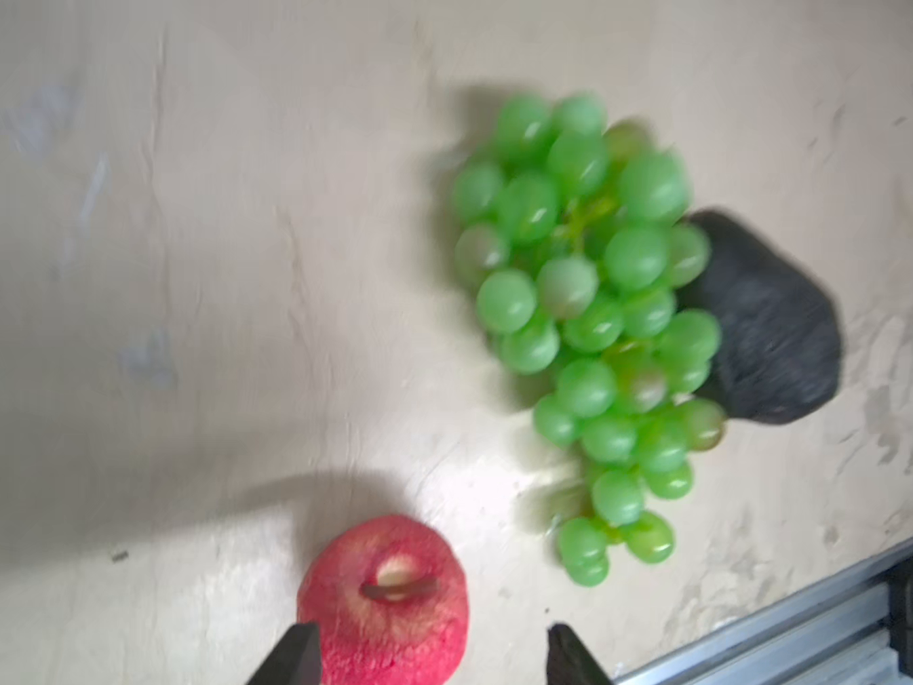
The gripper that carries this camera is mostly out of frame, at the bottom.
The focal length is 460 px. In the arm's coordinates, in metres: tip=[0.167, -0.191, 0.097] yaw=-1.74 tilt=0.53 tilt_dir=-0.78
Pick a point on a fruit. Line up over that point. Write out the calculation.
Fruit: pixel (384, 591)
Where the gripper would land: (375, 562)
Gap right in the image ≈ 0.001 m
Gap up in the image ≈ -0.007 m
Image right, in the arm's axes = (cos(yaw), sin(yaw)) = (cos(-1.74), sin(-1.74)) = (-0.168, -0.986)
Image up, in the arm's axes = (-sin(yaw), cos(yaw)) = (0.986, -0.168)
Move = gap right × image right + gap up × image up = 0.001 × (-0.168, -0.986) + (-0.007) × (0.986, -0.168) = (-0.007, 0.000) m
Goal = tip + move = (0.167, -0.191) + (-0.007, 0.000) = (0.160, -0.191) m
Length of the move = √((-0.007)² + 0.000²) = 0.007 m
Lined up before moving (within 0.02 m)? 0.007 < 0.02, so yes
